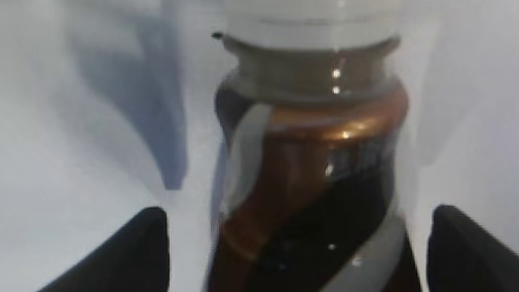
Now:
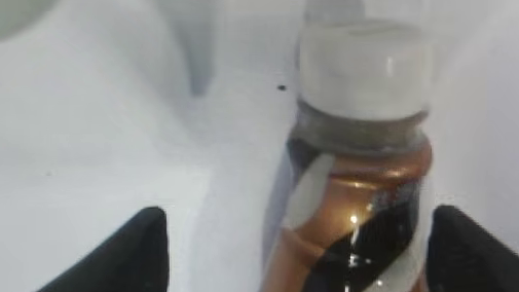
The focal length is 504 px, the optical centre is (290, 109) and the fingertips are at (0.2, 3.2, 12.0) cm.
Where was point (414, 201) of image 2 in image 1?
[386, 163]
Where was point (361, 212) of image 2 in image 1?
[315, 182]
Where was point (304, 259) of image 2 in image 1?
[246, 251]
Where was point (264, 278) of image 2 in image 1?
[205, 278]
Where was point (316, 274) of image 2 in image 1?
[261, 268]
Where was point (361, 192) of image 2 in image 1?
[313, 155]
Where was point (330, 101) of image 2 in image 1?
[260, 28]
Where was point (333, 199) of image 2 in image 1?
[276, 167]
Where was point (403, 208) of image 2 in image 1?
[370, 173]
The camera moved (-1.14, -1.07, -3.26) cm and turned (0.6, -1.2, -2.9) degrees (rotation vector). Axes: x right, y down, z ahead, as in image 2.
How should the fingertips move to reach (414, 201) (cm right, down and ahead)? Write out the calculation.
Same point in image 1: (386, 163)
Lens distortion: small
Without the rotation = (386, 163) rotated by (-0.6, 1.2, 2.9) degrees = (394, 174)
Disparity in y = 174 - 201 = -27 px
Pixels from centre = 174 - 109 = 65 px
Depth = (focal length × move down - pixels from centre × move ahead) / disparity = (504 × (-1.07) - 65 × (-3.26)) / (-27) = (-539.28 - (-211.9)) / (-27) = -327.38 / (-27) = 12.1 cm
Right of the camera = (x - centre x) × depth / focal length = (414 - 290) × 12.1 / 504 = 3.0 cm
Down from the camera = (y - centre y) × depth / focal length = (201 - 109) × 12.1 / 504 = 2.2 cm
From the fingertips = (right, down, depth) - fingertips = (3.0, 2.2, 12.1) - (0.2, 3.2, 12.0) = (2.8, -1.0, 0.1) cm
Between the fingers? maybe
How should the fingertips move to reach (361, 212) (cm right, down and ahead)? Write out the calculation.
Same point in image 1: (315, 182)
Lens distortion: small
Without the rotation = (315, 182) rotated by (-0.6, 1.2, 2.9) degrees = (322, 189)
Disparity in x = 322 - 361 = -39 px
Pixels from centre = 322 - 290 = 32 px
Depth = (focal length × move right - pixels from centre × move ahead) / disparity = (504 × (-1.14) - 32 × (-3.26)) / (-39) = (-574.56 - (-104.32)) / (-39) = -470.24 / (-39) = 12.1 cm
Right of the camera = (x - centre x) × depth / focal length = (361 - 290) × 12.1 / 504 = 1.7 cm
Down from the camera = (y - centre y) × depth / focal length = (212 - 109) × 12.1 / 504 = 2.5 cm
From the fingertips = (right, down, depth) - fingertips = (1.7, 2.5, 12.1) - (0.2, 3.2, 12.0) = (1.5, -0.7, 0.1) cm
Between the fingers? yes
